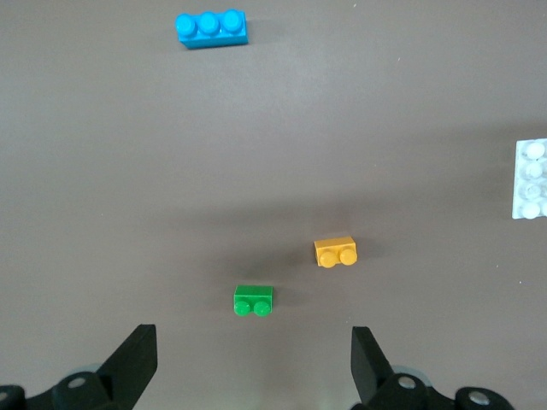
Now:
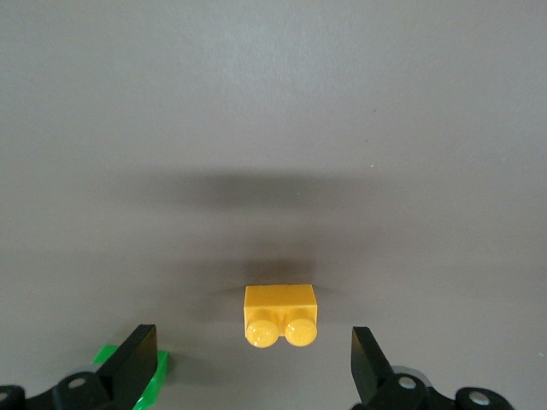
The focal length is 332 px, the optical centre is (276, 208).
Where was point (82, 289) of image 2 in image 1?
[225, 253]
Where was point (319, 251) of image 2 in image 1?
[352, 216]
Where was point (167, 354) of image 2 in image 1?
[273, 287]
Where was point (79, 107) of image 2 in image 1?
[221, 156]
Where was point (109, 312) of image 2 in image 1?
[240, 265]
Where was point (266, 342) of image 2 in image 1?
[331, 264]
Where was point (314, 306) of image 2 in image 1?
[353, 243]
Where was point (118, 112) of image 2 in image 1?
[240, 155]
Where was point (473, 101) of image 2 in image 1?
[423, 124]
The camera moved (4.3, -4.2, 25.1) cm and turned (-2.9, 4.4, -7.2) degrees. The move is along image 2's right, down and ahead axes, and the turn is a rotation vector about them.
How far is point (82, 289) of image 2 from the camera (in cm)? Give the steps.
Match in image 1: (225, 253)
Lens distortion: small
Without the rotation = (225, 253) rotated by (2.9, -4.4, 7.2) degrees = (195, 228)
Parallax in x = 195 - 82 = 113 px
Pixels from centre = 195 - 276 = -81 px
Depth = (focal length × move right - pixels from centre × move ahead) / parallax = (332 × 4.3 - (-81) × 25.1) / 113 = (1427.6 - (-2033.1)) / 113 = 3460.7 / 113 = 30.6 cm
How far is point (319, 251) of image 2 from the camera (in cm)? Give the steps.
Match in image 1: (352, 216)
Lens distortion: small
Without the rotation = (352, 216) rotated by (2.9, -4.4, 7.2) degrees = (325, 207)
Parallax in y = 207 - 251 = -44 px
Pixels from centre = 207 - 208 = -1 px
Depth = (focal length × move down - pixels from centre × move ahead) / parallax = (332 × (-4.2) - (-1) × 25.1) / (-44) = (-1394.4 - (-25.1)) / (-44) = -1369.3 / (-44) = 31.1 cm
